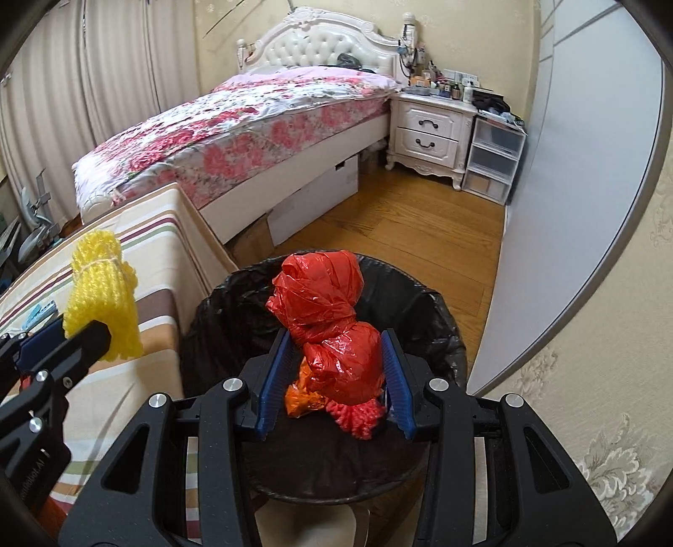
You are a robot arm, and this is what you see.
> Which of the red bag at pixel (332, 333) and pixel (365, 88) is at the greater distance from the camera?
Pixel (365, 88)
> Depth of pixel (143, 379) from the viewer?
0.130 meters
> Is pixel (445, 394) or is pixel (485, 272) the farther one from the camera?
Pixel (485, 272)
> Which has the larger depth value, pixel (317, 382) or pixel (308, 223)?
Pixel (308, 223)
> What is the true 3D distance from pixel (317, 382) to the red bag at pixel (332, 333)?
0.023 meters
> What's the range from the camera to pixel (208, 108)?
0.945 meters
